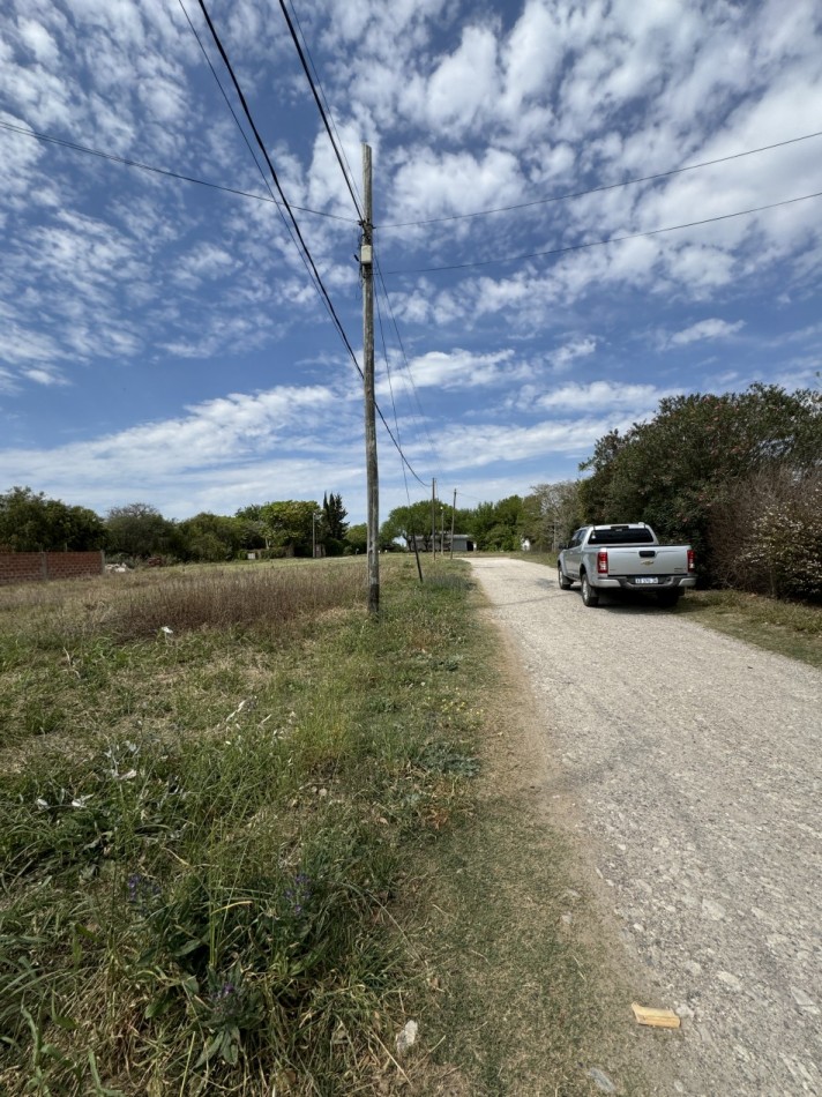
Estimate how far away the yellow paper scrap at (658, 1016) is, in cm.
175.8
